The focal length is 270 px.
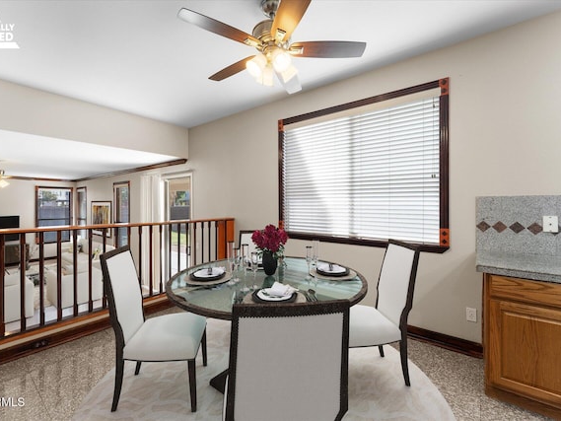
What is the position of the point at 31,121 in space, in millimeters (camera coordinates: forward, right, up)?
(2872, -2787, 991)

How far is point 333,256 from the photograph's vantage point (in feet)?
10.0

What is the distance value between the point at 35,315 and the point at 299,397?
488 cm

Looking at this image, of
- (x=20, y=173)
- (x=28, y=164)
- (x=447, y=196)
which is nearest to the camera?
(x=447, y=196)

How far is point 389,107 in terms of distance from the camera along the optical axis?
2.67 metres

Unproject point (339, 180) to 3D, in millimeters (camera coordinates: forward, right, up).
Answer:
(3051, 663, 335)

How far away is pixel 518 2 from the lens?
186 cm

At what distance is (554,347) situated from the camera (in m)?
1.58

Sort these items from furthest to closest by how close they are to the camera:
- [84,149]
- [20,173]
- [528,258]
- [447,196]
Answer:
1. [20,173]
2. [84,149]
3. [447,196]
4. [528,258]

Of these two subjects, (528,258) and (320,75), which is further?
(320,75)

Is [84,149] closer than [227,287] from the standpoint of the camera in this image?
No

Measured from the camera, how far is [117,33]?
201cm

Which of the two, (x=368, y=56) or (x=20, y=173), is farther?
(x=20, y=173)

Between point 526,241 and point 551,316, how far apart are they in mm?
702

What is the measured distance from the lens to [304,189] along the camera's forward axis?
333 centimetres

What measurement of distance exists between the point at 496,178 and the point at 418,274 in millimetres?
1006

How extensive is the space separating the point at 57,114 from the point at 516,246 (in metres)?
4.76

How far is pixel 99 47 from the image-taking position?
2.18m

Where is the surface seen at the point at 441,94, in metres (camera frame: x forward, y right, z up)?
(2.38, 1.39, 1.01)

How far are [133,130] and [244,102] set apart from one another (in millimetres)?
1723

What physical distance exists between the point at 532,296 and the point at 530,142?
3.77 ft

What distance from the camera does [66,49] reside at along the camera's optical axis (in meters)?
2.18

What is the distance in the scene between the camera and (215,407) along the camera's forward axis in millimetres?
1641
